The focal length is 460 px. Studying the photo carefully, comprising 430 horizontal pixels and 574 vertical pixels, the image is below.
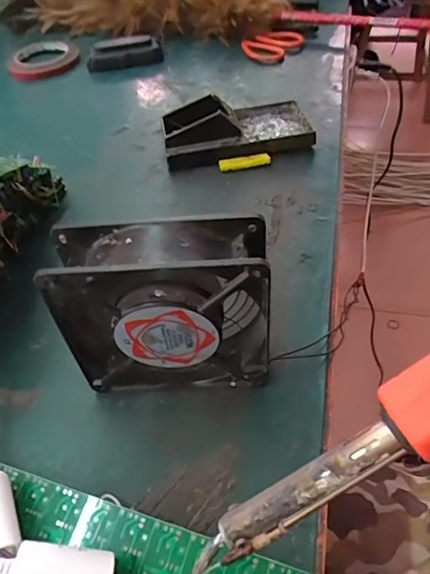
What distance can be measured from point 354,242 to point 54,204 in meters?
1.122

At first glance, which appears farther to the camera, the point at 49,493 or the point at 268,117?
the point at 268,117

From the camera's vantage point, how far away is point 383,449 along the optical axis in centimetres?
17.0

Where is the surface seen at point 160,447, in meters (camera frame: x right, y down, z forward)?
(-0.034, 0.100, 0.286)

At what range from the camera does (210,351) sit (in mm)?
278

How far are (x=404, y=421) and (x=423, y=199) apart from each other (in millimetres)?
1557

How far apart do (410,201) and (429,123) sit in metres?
0.559

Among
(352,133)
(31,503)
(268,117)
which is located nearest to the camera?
(31,503)

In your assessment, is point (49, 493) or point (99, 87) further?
point (99, 87)

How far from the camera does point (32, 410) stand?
12.28 inches

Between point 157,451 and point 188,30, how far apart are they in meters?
0.668

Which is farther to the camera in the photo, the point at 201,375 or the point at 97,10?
the point at 97,10

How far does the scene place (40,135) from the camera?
0.569 meters

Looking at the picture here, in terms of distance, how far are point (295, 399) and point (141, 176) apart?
0.293 m

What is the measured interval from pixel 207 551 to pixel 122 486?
0.320ft

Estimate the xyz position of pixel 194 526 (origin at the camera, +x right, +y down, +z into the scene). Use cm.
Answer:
(-1.2, 13.4, 25.6)

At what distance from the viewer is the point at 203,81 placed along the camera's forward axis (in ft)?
2.060

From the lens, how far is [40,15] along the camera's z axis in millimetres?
804

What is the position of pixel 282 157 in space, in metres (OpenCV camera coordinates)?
(0.072, -0.137, 0.486)

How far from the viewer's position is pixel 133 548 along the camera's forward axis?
236 mm

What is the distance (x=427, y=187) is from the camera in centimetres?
157.2

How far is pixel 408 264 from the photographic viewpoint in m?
1.488

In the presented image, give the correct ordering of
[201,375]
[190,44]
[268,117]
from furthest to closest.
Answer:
[190,44]
[268,117]
[201,375]
